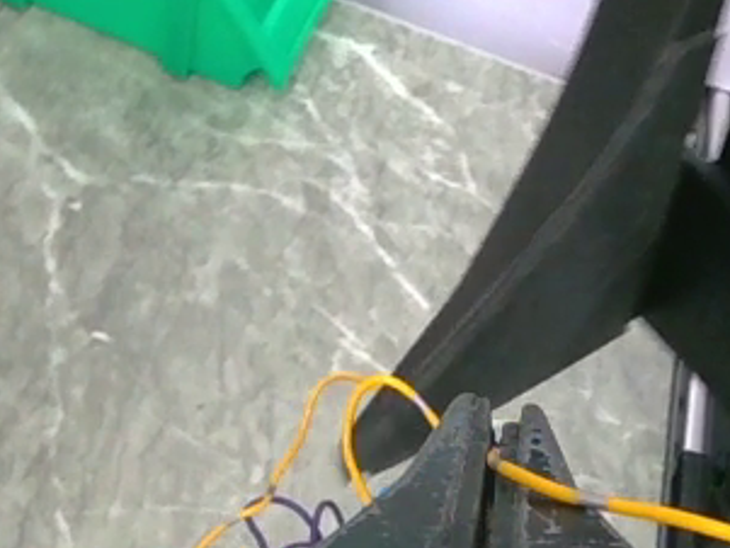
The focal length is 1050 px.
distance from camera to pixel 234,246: 54.0 centimeters.
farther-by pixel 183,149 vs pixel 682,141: 37.5 centimeters.
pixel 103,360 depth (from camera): 49.5 centimeters.
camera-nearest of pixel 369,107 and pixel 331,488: Pixel 331,488.
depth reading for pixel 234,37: 55.5 centimeters.
